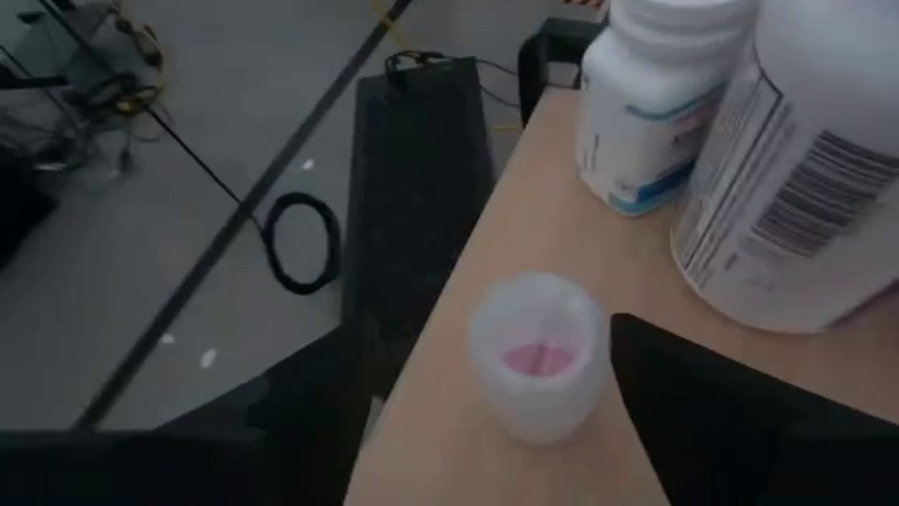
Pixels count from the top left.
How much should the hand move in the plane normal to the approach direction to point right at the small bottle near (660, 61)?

4.7 centimeters right, then 6.4 centimeters up

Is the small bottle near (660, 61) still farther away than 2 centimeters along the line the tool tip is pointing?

yes

